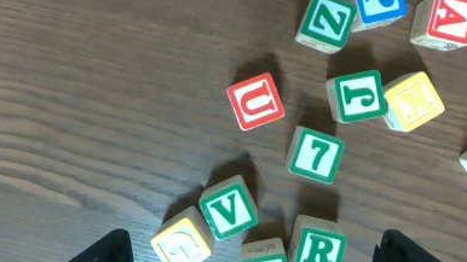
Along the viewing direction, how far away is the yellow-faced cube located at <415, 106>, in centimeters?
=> 25.4 cm
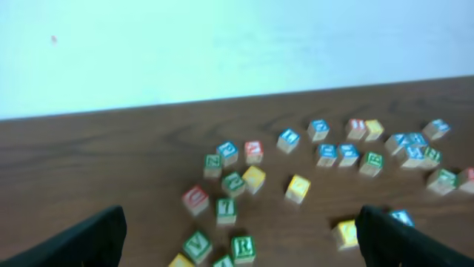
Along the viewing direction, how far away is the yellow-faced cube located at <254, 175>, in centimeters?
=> 41.1 cm
